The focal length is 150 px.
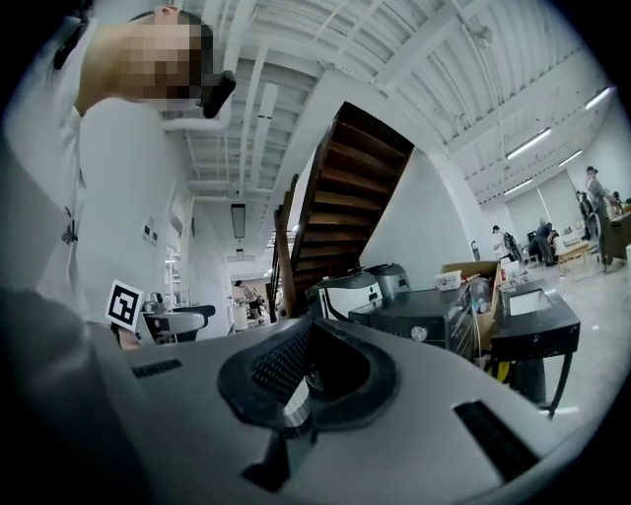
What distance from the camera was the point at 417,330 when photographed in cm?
46.8

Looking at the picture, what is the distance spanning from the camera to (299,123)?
102.6 centimetres

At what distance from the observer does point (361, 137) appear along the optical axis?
1253 mm

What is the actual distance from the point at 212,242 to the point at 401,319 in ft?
10.735

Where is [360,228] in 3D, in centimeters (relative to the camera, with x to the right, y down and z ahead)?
(67.6, -33.4, 226.8)

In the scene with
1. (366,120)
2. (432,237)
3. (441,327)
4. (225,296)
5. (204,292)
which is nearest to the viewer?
(441,327)

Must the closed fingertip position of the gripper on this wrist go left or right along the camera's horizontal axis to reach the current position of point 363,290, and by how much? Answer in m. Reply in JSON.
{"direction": "right", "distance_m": 0.388}

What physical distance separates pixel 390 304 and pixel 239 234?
2720 millimetres

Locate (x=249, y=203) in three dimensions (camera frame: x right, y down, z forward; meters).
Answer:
(-1.155, -0.786, 2.354)

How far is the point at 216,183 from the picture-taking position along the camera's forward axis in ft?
4.641

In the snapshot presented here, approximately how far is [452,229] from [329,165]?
1531mm

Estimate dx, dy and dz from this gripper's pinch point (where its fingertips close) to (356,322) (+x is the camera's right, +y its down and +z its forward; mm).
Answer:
(235, 371, 695)

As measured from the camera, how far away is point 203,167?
1364 millimetres

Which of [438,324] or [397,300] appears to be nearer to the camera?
[438,324]

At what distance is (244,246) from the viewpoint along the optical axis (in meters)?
4.197

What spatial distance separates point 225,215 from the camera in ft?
8.088

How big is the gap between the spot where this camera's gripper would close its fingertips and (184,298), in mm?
1308

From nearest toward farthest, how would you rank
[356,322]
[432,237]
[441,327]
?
[441,327] → [356,322] → [432,237]

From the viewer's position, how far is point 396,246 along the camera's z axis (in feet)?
6.384

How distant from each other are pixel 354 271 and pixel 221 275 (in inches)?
138.45

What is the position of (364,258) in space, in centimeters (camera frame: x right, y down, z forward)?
(80.4, 16.1, 247.3)

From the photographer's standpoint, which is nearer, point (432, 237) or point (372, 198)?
point (432, 237)

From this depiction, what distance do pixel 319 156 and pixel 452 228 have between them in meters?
1.626

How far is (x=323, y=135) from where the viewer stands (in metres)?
1.171

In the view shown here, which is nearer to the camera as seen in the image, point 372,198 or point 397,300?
point 397,300

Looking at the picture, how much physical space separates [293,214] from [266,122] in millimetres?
1284

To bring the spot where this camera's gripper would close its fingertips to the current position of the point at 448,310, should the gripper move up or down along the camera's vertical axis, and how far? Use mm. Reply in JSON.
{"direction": "down", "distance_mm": 178}
